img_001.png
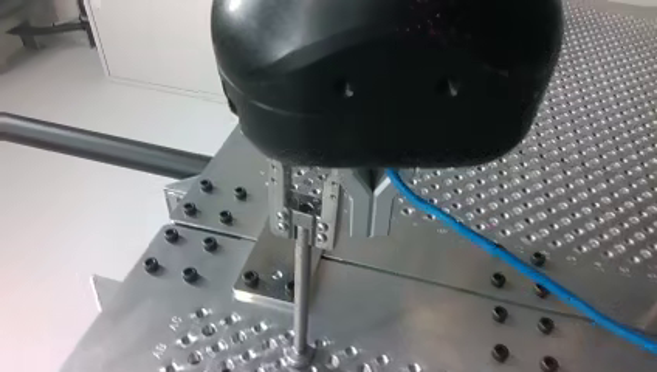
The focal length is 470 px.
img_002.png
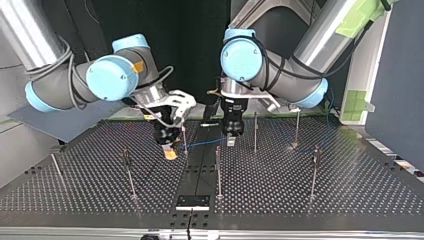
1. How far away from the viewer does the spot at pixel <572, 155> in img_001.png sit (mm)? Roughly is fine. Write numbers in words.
Four hundred seventy-three millimetres.
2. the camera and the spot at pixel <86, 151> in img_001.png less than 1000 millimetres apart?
Yes.
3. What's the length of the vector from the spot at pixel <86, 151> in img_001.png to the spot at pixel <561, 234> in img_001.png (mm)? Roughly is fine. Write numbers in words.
Four hundred fifty-six millimetres.
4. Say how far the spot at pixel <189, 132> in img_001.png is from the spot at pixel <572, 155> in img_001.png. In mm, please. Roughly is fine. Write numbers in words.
One thousand three hundred eighty-eight millimetres.
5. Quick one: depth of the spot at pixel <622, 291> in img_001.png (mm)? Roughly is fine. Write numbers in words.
Three hundred forty-seven millimetres.
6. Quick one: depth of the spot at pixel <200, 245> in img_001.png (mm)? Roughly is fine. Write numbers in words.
Three hundred fifty-two millimetres.
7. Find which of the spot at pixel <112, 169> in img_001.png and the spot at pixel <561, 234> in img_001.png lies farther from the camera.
The spot at pixel <112, 169> in img_001.png.
